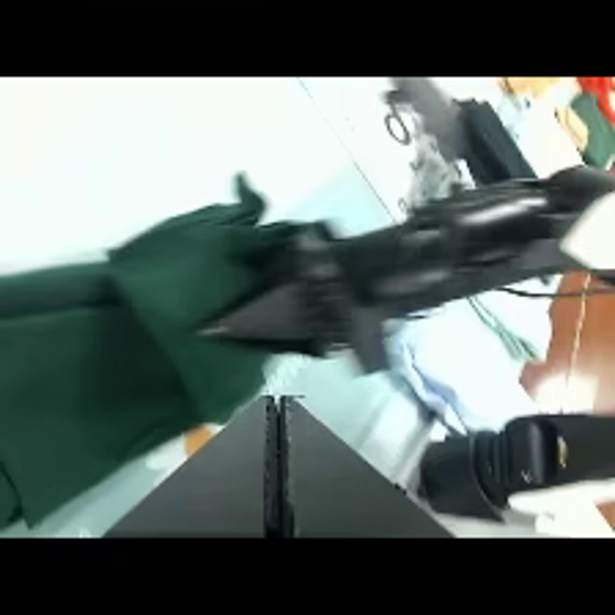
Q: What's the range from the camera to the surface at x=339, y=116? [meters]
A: Somewhere near 0.934 meters.
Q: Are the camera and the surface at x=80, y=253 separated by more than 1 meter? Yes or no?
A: no
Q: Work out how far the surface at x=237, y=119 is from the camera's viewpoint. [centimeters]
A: Looks like 78.5 centimeters.
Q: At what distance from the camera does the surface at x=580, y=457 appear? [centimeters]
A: Looks like 58.8 centimeters.
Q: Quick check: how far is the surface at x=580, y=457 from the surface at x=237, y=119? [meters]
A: 0.521 meters
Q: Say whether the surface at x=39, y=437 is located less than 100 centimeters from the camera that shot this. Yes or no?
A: yes
